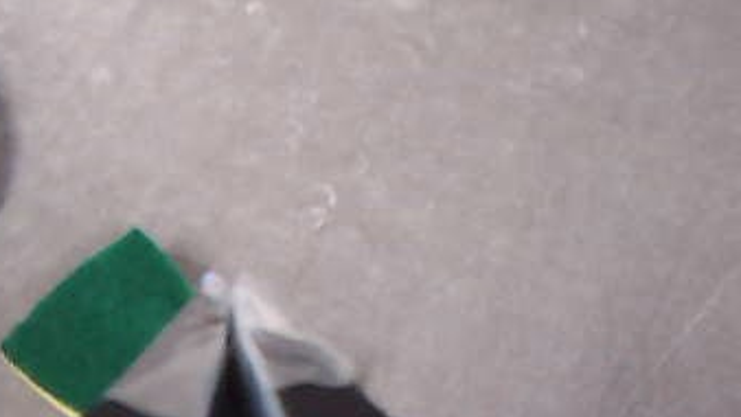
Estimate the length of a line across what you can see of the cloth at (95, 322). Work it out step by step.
Real span ~ 6.7 cm
Endpoints: (35, 388), (164, 249)
Span in pixels = sqrt((164 - 35)**2 + (388 - 249)**2) = 190 px
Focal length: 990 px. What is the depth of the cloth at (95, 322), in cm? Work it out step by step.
Depth = focal length * real span / span in pixels = 990 * 6.7 / 190 = 34.9 cm
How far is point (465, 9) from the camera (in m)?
0.49
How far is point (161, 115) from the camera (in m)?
0.46
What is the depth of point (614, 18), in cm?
47.9
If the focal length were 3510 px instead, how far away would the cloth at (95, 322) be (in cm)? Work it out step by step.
Depth = focal length * real span / span in pixels = 3510 * 6.7 / 190 = 123.8 cm
